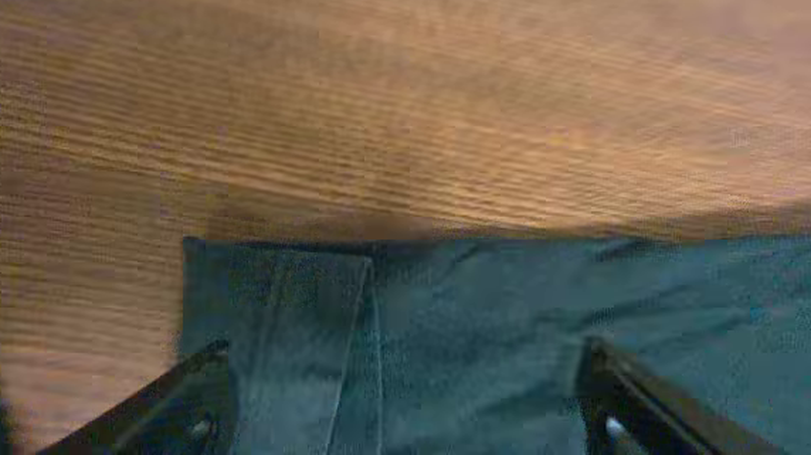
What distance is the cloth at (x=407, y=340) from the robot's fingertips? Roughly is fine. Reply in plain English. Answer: The gap is 4 cm.
